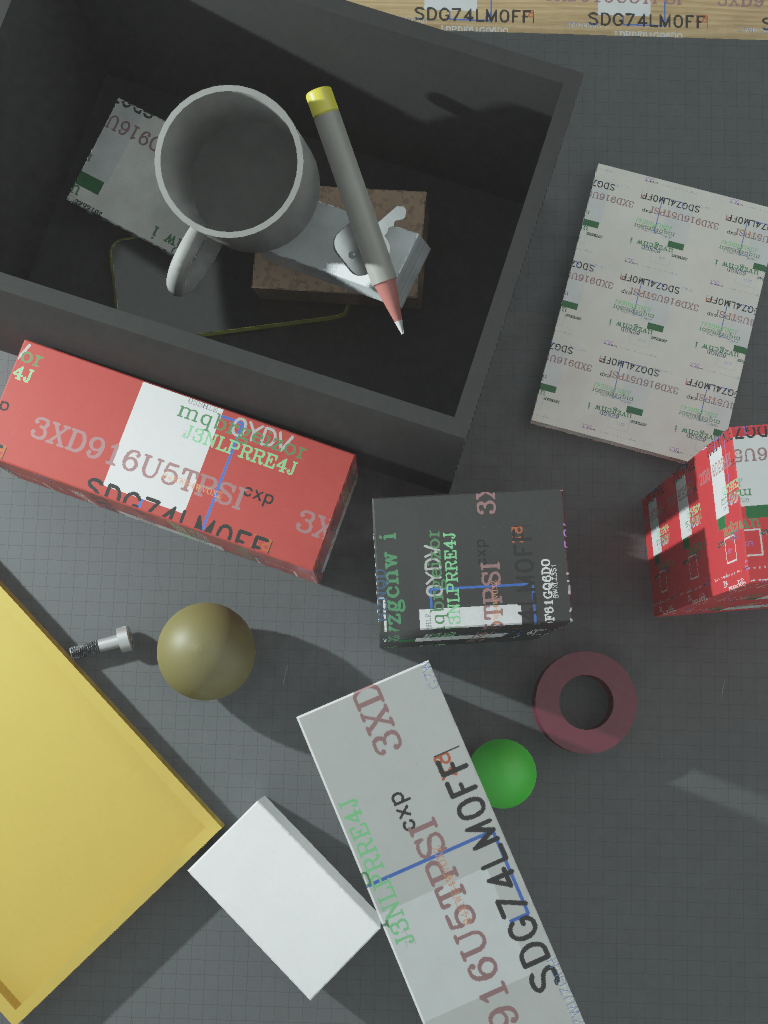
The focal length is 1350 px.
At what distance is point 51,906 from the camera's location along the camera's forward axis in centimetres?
78.9

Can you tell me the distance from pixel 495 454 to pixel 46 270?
0.995 feet

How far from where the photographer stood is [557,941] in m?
0.790

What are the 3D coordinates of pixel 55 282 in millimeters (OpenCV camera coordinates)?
(-205, -144, 846)

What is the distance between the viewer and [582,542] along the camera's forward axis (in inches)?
32.48

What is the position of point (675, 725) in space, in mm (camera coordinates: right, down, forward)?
(174, 128, 809)

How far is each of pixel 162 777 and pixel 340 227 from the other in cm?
33.3

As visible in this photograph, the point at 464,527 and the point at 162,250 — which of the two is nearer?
the point at 464,527

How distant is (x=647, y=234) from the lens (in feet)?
2.771

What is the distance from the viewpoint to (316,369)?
838 mm

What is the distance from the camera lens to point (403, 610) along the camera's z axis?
65.5cm

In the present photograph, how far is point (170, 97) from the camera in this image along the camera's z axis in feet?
2.835

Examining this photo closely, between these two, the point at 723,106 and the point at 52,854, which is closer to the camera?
the point at 52,854

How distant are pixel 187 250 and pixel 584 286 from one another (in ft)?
0.868

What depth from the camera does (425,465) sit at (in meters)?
0.761

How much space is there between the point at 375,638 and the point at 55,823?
0.714 ft

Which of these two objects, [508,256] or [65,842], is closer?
[508,256]
